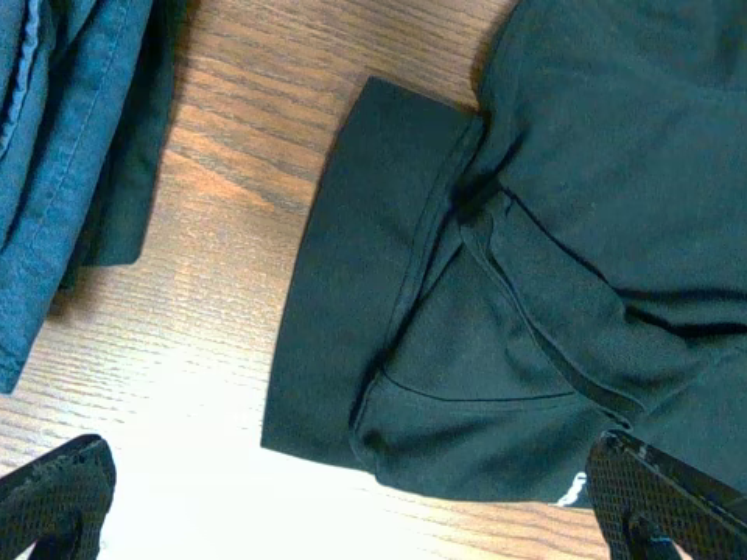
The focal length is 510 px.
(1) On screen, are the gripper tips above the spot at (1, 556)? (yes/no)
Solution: yes
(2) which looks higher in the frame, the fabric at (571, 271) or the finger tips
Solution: the fabric at (571, 271)
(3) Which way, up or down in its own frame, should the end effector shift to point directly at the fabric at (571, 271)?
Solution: down
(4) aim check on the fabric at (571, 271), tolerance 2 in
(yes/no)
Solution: no
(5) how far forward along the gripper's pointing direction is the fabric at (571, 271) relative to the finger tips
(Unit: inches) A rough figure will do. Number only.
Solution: 8
